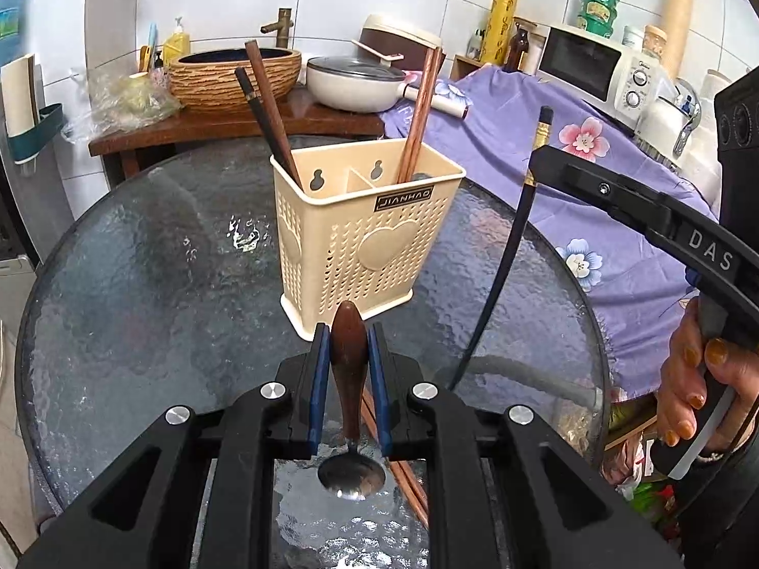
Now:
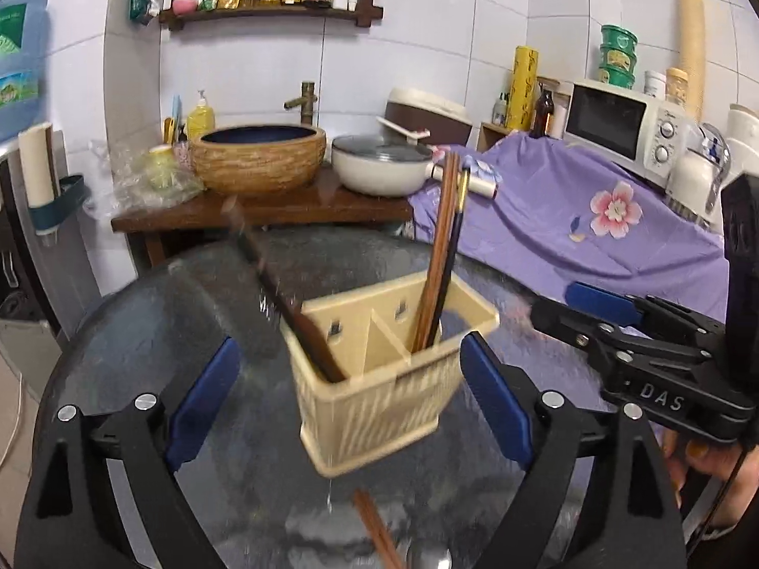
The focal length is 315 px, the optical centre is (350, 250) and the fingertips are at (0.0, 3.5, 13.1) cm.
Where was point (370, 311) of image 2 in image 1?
[348, 168]
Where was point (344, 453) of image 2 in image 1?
[325, 303]
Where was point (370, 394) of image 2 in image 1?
[353, 211]
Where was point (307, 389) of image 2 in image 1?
[293, 214]
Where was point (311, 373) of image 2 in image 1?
[296, 187]
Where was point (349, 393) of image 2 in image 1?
[334, 200]
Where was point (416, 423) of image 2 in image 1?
[392, 283]
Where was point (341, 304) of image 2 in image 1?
[323, 149]
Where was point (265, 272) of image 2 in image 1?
[260, 103]
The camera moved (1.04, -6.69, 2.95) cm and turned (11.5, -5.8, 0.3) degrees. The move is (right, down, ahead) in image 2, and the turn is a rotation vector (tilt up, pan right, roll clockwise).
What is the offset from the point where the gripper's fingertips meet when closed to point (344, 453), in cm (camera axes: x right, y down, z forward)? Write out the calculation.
Same point in image 1: (325, 303)
Lens distortion: too large to triangulate
Depth ≈ 21.8 cm
Right of the camera ≈ -0.5 cm
Down from the camera ≈ 16.6 cm
Offset = (right, down, depth) − fingertips = (-0.5, 16.6, 21.8) − (0.0, 3.5, 13.1) = (-0.5, 13.1, 8.7) cm
Would closing now pinch that exact spot? no
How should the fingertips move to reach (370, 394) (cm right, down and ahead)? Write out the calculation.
Same point in image 1: (353, 211)
Lens distortion: too large to triangulate
Depth ≈ 17.0 cm
Right of the camera ≈ 1.1 cm
Down from the camera ≈ 8.4 cm
Offset = (right, down, depth) − fingertips = (1.1, 8.4, 17.0) − (0.0, 3.5, 13.1) = (1.1, 4.9, 3.9) cm
Would closing now pinch that exact spot? no
